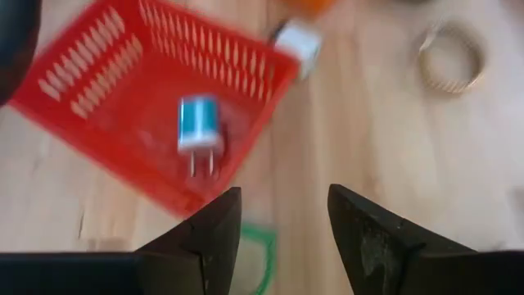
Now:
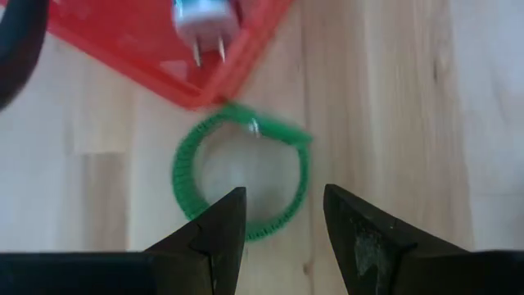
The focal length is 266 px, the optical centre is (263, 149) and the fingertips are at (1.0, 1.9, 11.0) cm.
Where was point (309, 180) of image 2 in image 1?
[273, 269]
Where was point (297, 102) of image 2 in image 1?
[266, 205]
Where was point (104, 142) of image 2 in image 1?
[109, 231]
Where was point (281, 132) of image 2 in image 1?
[253, 230]
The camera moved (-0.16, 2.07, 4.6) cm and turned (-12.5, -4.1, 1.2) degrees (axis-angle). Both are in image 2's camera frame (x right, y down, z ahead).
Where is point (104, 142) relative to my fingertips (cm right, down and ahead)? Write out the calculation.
Same point in image 1: (109, 231)
Lens distortion: small
With the camera's turn undone = (109, 231) rotated by (12.5, 4.1, -1.2) degrees = (140, 171)
Shift in x = 140 − 104 = 36 px
Pixels from centre = 140 − 263 = -123 px
Depth = (focal length × move right − pixels from centre × move ahead) / shift = (266 × (-0.16) − (-123) × 4.6) / 36 = (-42.56 − (-565.8)) / 36 = 523.24 / 36 = 14.5 cm
Right of the camera = (x − centre x) × depth / focal length = (104 − 263) × 14.5 / 266 = -8.7 cm
Down from the camera = (y − centre y) × depth / focal length = (142 − 149) × 14.5 / 266 = -0.4 cm
From the fingertips = (right, down, depth) − fingertips = (-8.7, -0.4, 14.5) − (1.0, 1.9, 11.0) = (-9.7, -2.3, 3.5) cm
Would the fingertips close on that exact spot? no
